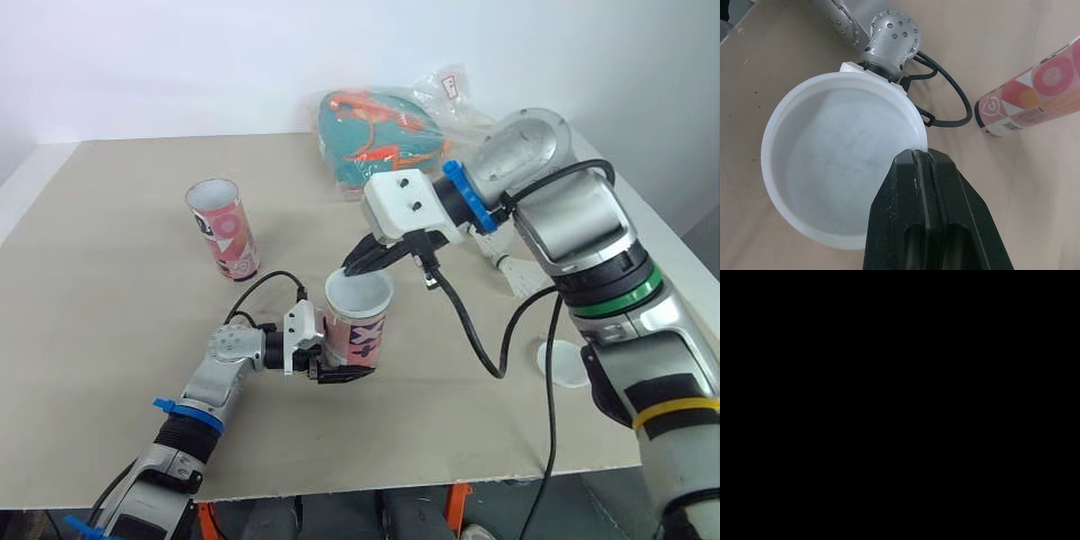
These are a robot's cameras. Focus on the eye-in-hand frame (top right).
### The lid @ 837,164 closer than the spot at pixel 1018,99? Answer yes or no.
Yes

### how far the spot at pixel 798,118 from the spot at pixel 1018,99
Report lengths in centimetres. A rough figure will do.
About 24 centimetres

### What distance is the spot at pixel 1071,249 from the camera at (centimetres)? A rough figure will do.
About 31 centimetres

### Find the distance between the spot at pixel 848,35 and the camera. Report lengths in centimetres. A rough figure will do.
About 24 centimetres

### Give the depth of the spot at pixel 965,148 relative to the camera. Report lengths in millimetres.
About 291 millimetres

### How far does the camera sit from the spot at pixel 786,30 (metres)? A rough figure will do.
About 0.24 metres

